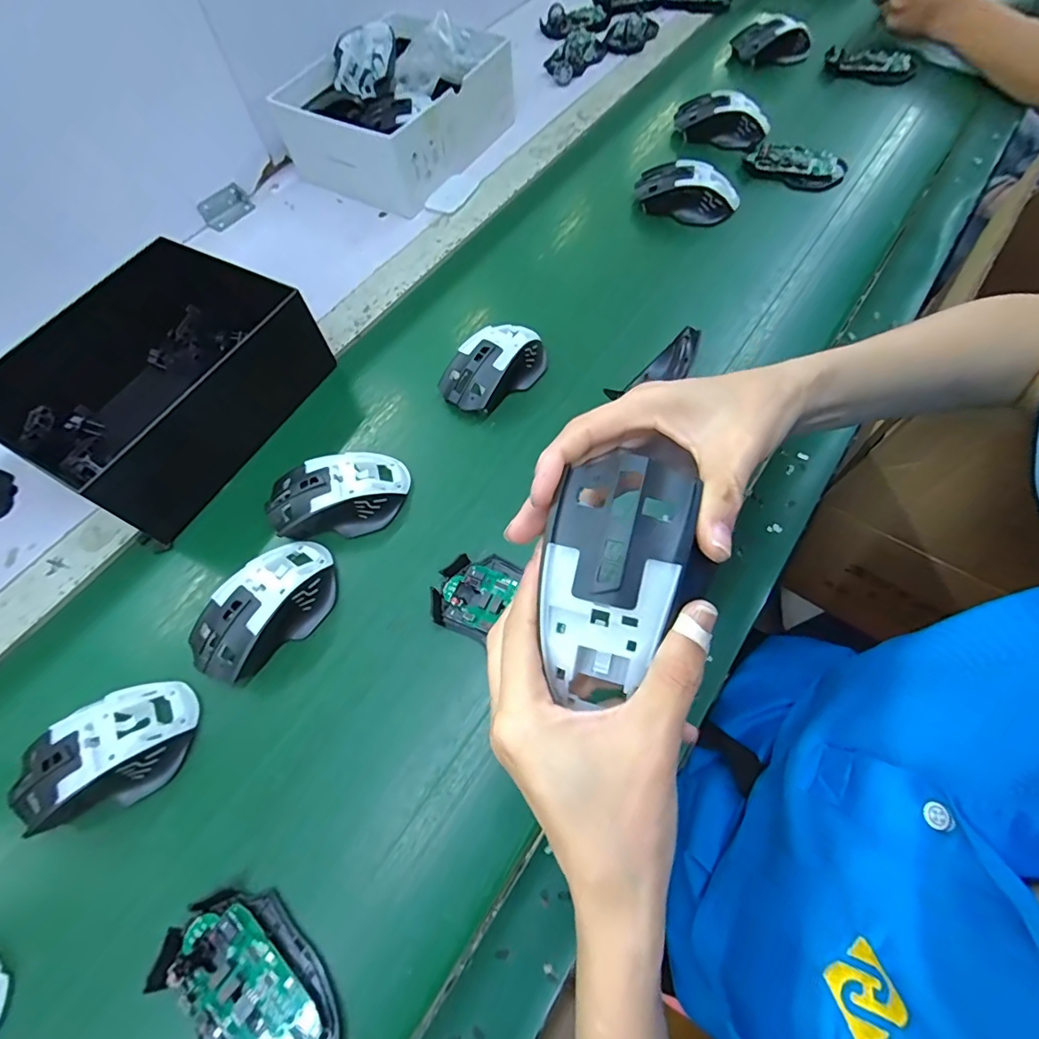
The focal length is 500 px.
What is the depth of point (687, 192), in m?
0.545
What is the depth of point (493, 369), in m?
0.446
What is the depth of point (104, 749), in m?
0.314
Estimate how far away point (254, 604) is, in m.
0.355
